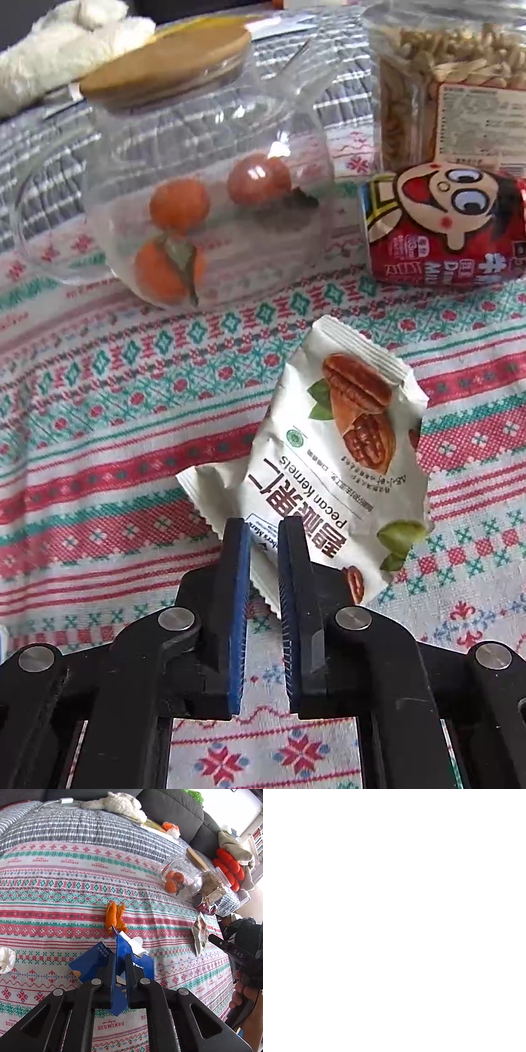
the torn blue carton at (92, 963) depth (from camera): 4.9 inches
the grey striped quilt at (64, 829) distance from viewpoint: 9.1 inches
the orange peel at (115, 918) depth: 7.7 inches
